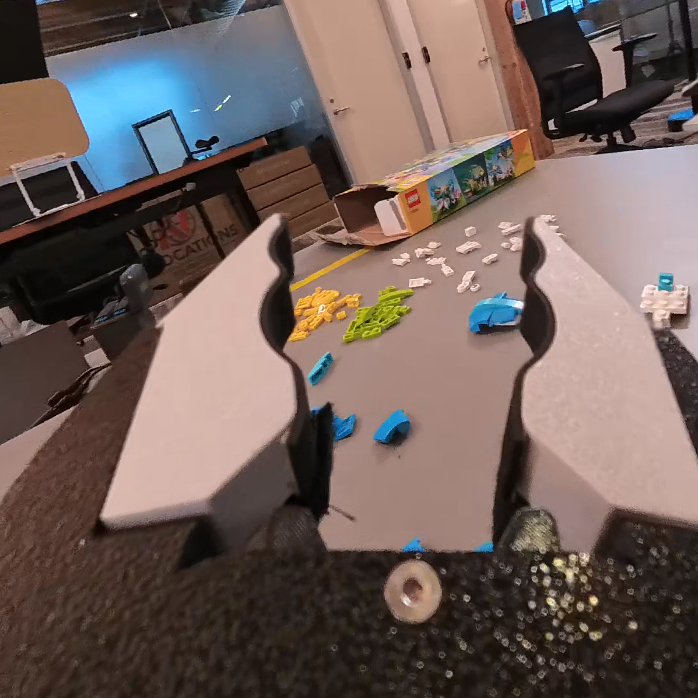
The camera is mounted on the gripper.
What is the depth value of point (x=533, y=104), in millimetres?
3272 mm

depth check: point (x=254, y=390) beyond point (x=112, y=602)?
Yes

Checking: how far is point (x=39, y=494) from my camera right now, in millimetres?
72 mm

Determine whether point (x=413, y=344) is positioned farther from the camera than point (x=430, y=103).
No

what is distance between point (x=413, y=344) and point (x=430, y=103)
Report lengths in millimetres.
4757 mm

